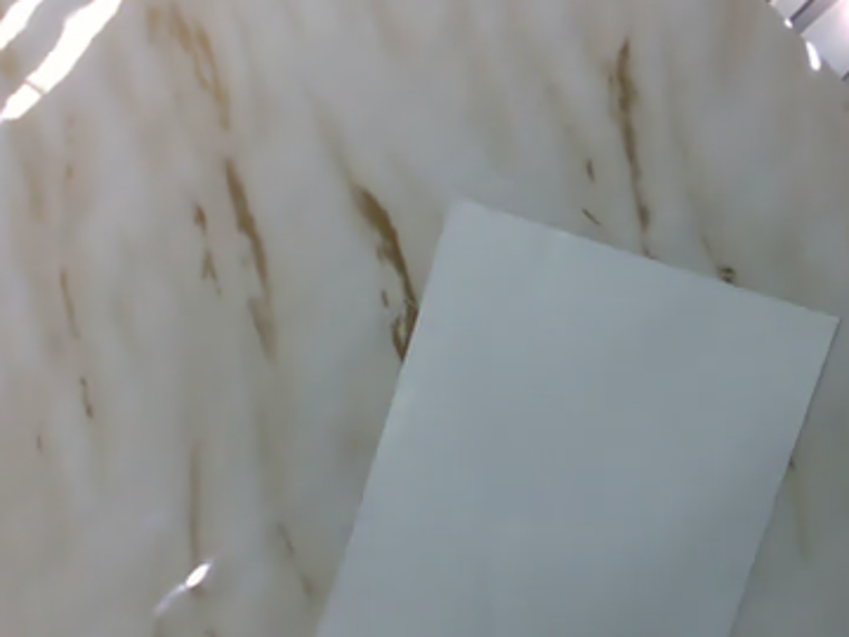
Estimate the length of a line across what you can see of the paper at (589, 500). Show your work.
True size ≈ 20.7 cm
Edges: (382, 435), (756, 552)
Apparent size = sqrt((756 - 382)^2 + (552 - 435)^2) = 392 px
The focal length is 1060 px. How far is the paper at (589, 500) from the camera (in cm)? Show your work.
Depth = focal length * true size / apparent size = 1060 * 20.7 / 392 = 56.0 cm
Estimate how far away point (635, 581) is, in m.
0.566
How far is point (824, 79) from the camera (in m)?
0.536
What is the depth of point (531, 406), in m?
0.562
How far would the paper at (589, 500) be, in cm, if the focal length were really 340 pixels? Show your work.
Depth = focal length * true size / apparent size = 340 * 20.7 / 392 = 18.0 cm
